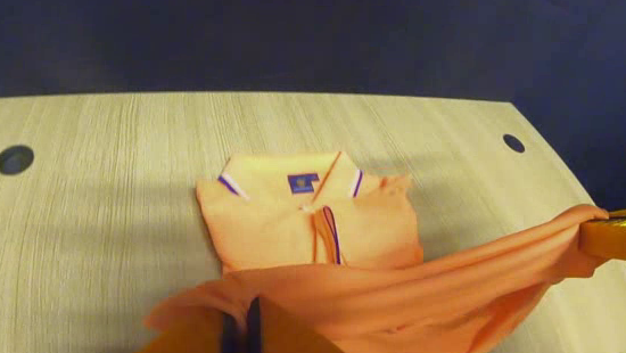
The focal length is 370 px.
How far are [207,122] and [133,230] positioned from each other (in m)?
0.216

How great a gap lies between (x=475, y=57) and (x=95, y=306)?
0.644 meters

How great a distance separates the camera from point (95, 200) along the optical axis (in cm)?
35.4

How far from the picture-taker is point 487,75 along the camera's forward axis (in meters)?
0.576

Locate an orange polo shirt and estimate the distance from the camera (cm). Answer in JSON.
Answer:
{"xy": [309, 228], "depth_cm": 37.5}

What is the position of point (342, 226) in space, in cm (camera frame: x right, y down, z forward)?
(3.2, 6.0, 38.4)

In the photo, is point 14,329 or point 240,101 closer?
point 14,329

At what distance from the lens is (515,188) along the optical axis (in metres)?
0.526

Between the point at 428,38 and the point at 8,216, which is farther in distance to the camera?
the point at 428,38

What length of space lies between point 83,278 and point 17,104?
0.371m

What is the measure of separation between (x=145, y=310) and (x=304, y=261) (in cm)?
15.9

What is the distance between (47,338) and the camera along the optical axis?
23.0 centimetres

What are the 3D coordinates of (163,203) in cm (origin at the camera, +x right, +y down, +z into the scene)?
(-16.4, 3.6, 37.9)

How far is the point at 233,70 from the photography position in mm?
497

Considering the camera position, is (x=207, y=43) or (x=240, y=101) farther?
(x=240, y=101)

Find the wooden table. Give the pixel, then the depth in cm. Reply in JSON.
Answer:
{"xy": [36, 268], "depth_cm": 27.4}

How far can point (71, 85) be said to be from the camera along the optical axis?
0.454 metres

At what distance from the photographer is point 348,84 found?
558mm

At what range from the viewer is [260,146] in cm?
47.7
